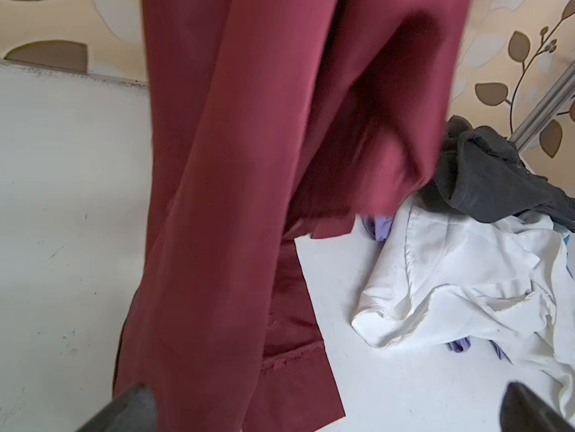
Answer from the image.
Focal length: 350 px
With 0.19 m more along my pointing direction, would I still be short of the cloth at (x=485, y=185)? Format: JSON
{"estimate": true}
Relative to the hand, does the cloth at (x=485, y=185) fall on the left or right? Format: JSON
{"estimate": "right"}
